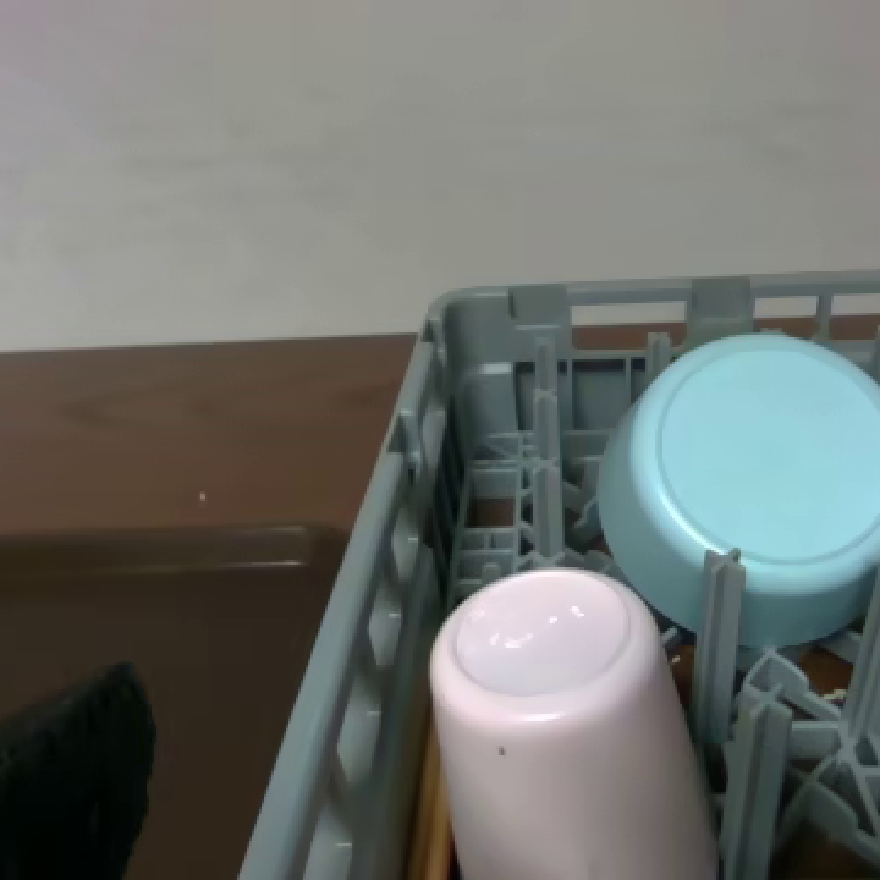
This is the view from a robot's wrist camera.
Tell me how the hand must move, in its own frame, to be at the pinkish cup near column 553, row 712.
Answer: 7 millimetres right, then 55 millimetres down, then 60 millimetres forward.
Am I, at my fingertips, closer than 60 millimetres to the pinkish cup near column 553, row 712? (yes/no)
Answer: No.
